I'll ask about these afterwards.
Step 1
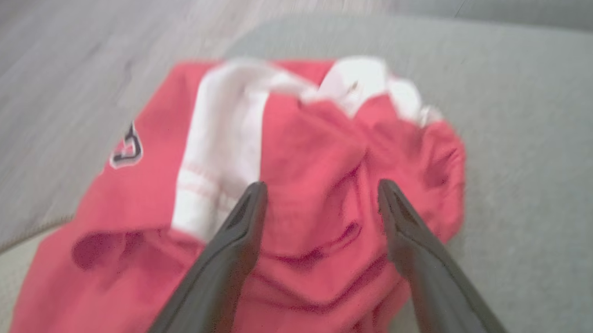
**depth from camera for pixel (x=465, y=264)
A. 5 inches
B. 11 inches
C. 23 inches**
A

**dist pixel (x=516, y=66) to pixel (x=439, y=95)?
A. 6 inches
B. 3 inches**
B

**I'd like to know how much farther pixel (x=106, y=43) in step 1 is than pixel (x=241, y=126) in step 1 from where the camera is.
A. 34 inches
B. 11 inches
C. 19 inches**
A

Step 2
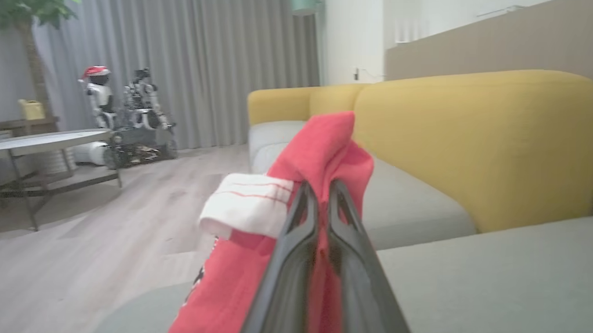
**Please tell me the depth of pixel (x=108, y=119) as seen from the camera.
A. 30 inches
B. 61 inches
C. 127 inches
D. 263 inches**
C

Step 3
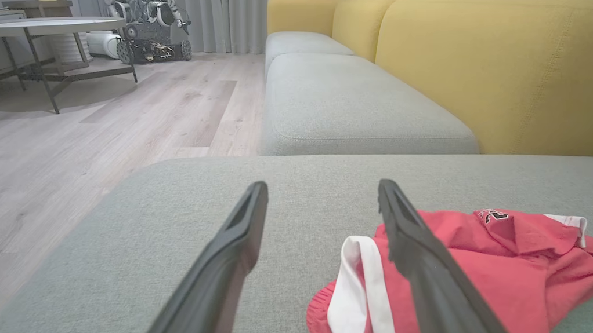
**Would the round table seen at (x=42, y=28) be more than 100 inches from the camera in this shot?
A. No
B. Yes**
A

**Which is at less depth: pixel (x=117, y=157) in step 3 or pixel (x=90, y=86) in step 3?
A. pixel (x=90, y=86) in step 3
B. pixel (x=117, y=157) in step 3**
B

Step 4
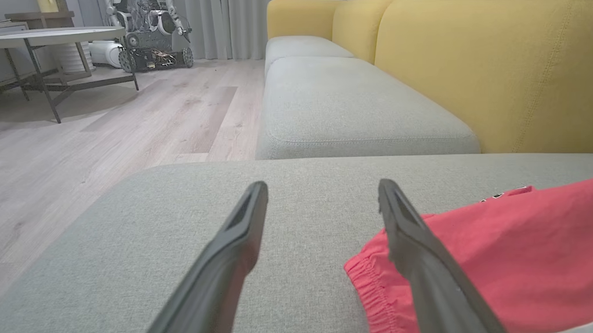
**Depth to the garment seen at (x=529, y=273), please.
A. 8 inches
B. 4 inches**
A

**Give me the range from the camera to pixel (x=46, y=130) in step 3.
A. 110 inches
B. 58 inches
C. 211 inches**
B

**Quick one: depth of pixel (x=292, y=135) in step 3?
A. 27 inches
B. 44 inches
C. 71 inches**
A

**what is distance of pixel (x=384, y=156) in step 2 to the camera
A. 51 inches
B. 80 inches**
A

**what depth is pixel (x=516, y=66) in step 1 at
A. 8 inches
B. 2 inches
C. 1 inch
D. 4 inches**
A

